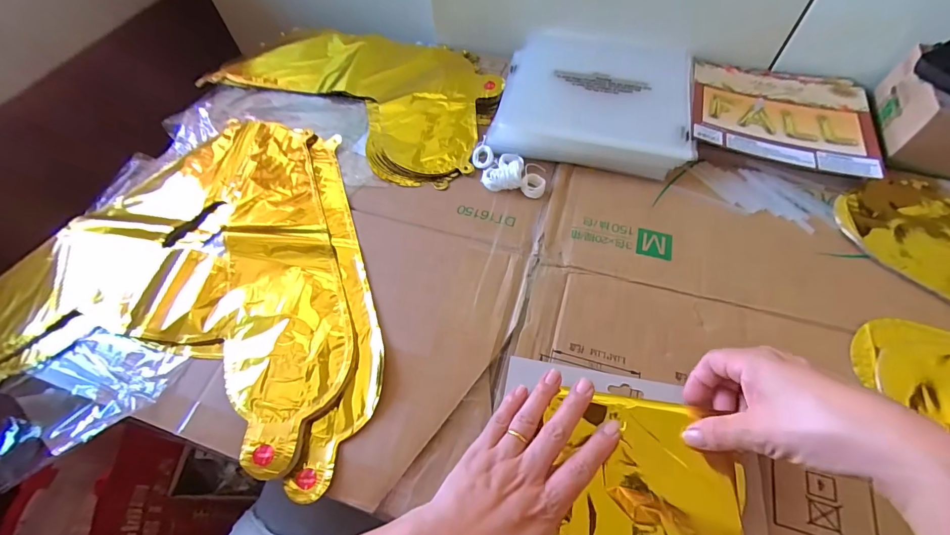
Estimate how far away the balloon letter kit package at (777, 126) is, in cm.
47.0
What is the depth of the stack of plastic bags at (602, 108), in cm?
50.2
